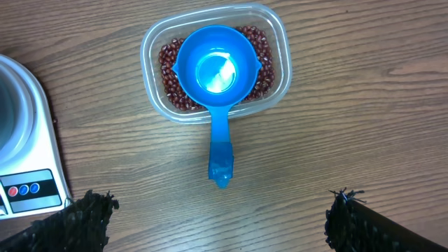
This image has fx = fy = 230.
Q1. find the forward offset of the bowl at column 246, row 14 from the fingertips along the tool axis
Report lengths in cm.
A1. About 19.8 centimeters

Q2. Starting from the current fingertip position, how should the arm move in the gripper frame to reach the scoop at column 217, row 66, in cm?
A2. Left by 0.7 centimeters; up by 2.1 centimeters; forward by 20.7 centimeters

Q3. What is the remaining forward travel for the fingers to reach the scale at column 35, row 193, in cm?
A3. About 16.2 centimeters

